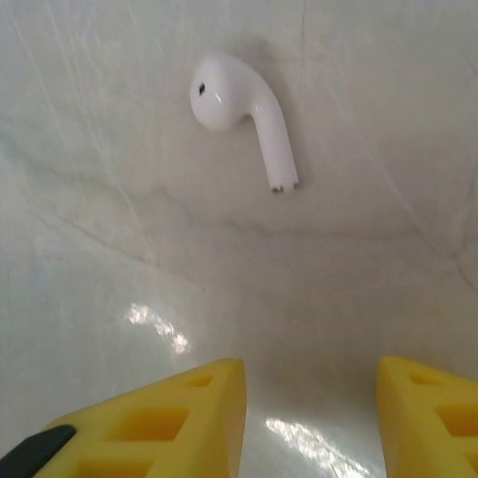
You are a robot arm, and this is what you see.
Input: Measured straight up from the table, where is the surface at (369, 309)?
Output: 0.0 cm.
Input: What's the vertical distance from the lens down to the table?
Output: 9.1 cm.
